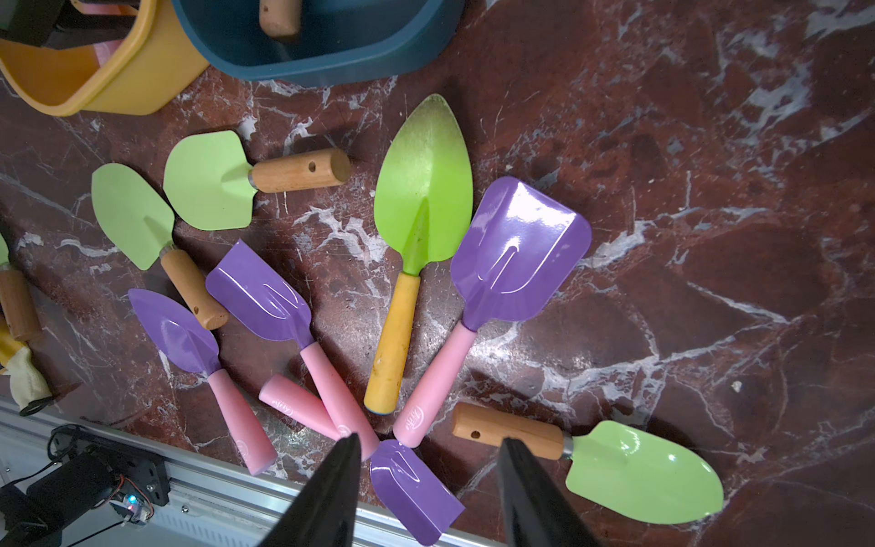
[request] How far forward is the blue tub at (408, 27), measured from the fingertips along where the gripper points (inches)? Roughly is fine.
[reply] 4in
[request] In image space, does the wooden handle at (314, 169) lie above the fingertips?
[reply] yes
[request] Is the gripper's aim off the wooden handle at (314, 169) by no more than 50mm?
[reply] no
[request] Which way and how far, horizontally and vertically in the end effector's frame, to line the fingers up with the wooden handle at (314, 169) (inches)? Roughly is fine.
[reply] left by 3in / up by 2in
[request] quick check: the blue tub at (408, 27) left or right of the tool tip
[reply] left
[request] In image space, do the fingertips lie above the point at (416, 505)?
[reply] yes
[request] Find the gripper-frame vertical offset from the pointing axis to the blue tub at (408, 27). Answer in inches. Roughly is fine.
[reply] up by 5in
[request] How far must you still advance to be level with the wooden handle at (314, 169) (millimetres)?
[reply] 155mm
